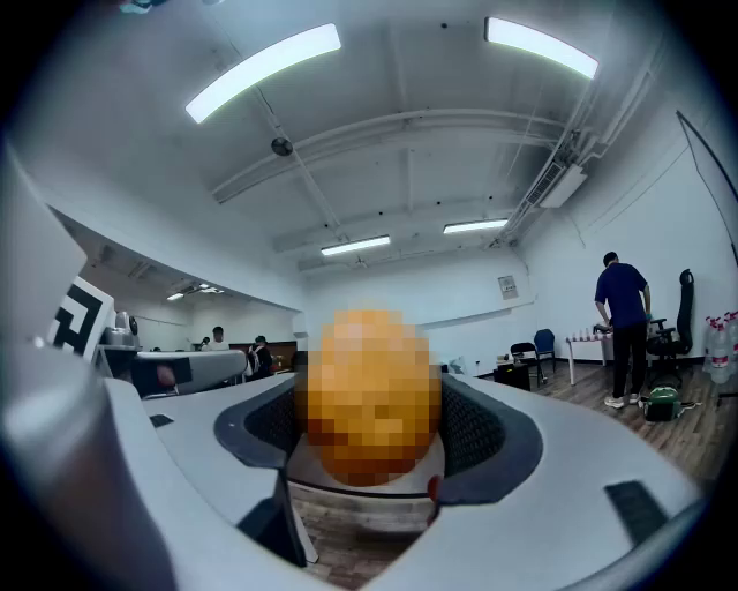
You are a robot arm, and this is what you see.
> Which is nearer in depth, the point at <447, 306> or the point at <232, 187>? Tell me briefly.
That would be the point at <232, 187>.
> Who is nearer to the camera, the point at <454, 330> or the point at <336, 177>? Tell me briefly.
the point at <336, 177>
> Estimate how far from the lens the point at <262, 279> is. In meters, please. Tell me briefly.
I'd estimate 3.23m.
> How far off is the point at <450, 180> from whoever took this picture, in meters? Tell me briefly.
Roughly 2.61m.
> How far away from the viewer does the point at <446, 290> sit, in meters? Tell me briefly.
Its depth is about 4.20m.
